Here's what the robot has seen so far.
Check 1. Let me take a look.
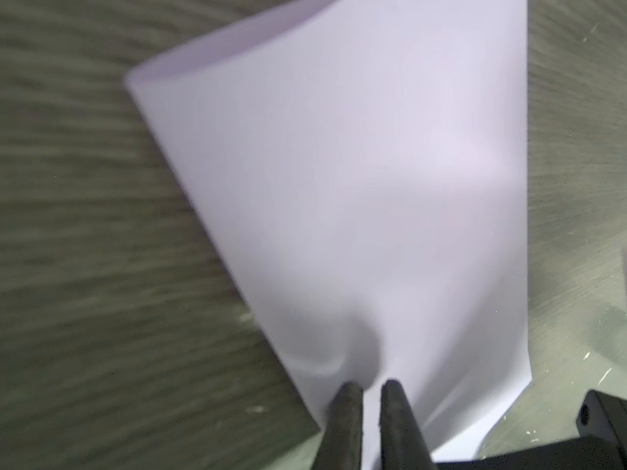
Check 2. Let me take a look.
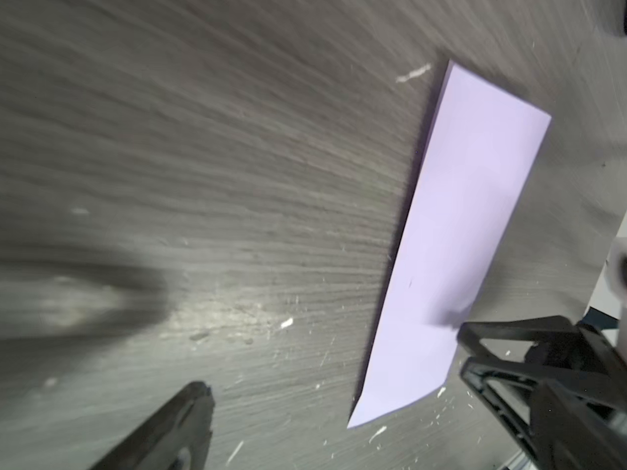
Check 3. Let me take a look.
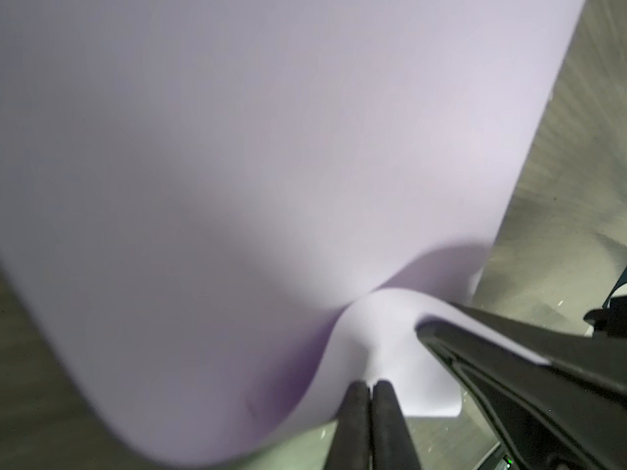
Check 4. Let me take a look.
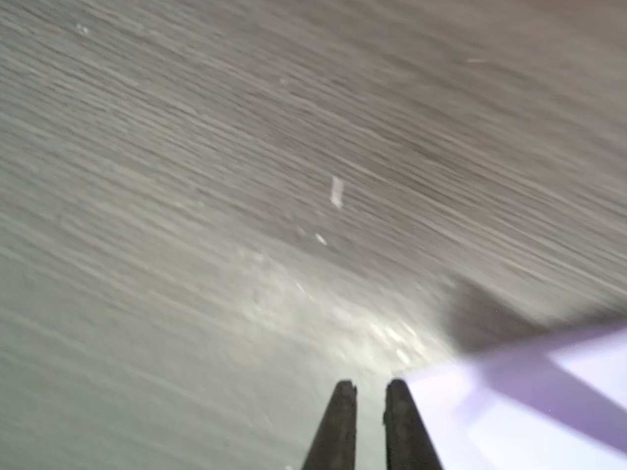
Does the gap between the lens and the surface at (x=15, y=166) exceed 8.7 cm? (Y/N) Y.
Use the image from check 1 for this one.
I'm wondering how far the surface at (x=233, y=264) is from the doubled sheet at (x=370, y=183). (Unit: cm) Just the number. 3.3
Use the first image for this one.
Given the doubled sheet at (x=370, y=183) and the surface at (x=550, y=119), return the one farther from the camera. surface at (x=550, y=119)
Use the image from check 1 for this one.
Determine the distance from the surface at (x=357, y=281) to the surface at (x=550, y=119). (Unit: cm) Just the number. 8.7
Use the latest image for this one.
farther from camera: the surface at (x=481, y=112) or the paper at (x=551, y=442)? paper at (x=551, y=442)
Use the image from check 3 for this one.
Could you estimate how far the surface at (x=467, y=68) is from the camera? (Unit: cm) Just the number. 5.5
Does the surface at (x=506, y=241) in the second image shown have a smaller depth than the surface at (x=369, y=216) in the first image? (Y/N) N.
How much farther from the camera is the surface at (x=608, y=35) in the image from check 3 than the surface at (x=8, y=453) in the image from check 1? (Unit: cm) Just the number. 2.7
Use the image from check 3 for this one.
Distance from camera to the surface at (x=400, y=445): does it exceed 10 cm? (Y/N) N.
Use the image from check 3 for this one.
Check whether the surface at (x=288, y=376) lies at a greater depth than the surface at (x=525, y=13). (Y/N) Y.
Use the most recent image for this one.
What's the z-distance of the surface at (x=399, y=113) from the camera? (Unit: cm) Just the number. 11.1
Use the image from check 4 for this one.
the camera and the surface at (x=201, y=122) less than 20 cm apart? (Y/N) Y.
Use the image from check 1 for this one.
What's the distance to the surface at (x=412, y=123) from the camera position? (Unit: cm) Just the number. 7.3
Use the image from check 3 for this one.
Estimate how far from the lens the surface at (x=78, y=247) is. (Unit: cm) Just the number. 4.3
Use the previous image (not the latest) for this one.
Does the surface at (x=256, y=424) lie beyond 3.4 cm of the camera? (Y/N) Y.
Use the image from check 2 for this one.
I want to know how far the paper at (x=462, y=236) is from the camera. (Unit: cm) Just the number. 20.9
